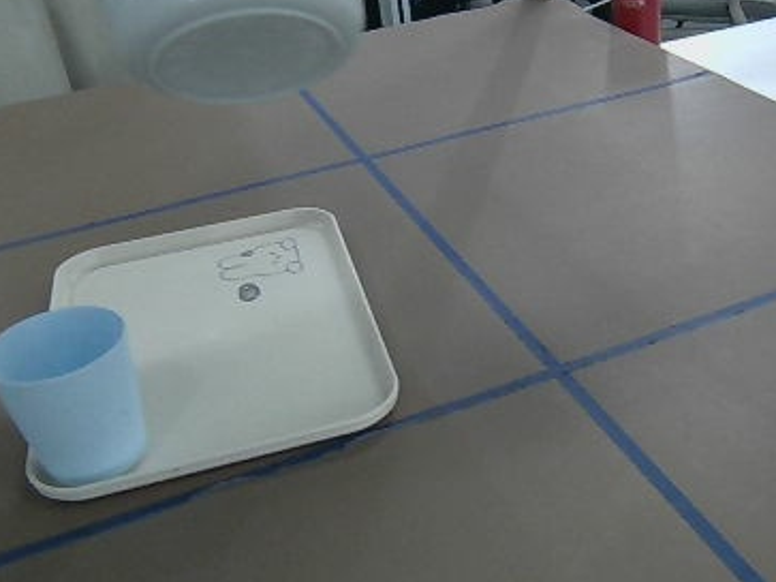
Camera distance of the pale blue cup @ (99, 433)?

55.5 cm.

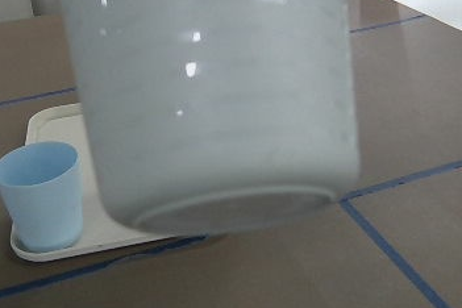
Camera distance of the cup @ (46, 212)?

54.3 cm.

